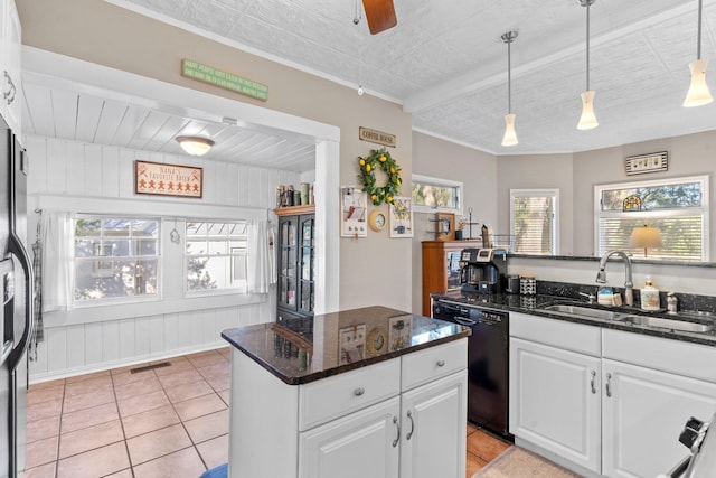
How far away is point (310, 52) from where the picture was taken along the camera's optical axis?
2.46 meters

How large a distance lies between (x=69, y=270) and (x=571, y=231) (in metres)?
6.27

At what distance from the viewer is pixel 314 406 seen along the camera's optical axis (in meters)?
1.23

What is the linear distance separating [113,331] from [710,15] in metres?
5.62

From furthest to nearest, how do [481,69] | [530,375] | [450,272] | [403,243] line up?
1. [450,272]
2. [403,243]
3. [481,69]
4. [530,375]

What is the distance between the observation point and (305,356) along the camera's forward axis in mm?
1391

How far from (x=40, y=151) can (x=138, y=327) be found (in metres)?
2.08

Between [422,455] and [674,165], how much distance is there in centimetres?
491

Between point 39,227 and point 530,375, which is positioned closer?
point 530,375

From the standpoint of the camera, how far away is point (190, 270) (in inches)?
184

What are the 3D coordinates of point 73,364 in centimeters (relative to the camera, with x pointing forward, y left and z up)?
(380, 301, -132)

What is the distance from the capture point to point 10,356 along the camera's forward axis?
1262mm

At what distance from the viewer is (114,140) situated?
3.72 m

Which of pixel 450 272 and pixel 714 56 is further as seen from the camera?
pixel 450 272

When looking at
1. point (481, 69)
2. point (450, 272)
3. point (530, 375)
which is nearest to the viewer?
point (530, 375)

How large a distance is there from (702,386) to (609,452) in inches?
23.2

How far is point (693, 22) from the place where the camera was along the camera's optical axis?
2.11m

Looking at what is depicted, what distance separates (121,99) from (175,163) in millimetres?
2488

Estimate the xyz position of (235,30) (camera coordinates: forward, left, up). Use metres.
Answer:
(2.23, 0.76, 1.29)

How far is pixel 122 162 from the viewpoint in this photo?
4.01m

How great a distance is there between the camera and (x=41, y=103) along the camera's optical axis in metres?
2.73

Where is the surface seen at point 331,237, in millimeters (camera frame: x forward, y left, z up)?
(2832, 207, 9)

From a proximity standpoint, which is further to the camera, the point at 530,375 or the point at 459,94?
the point at 459,94
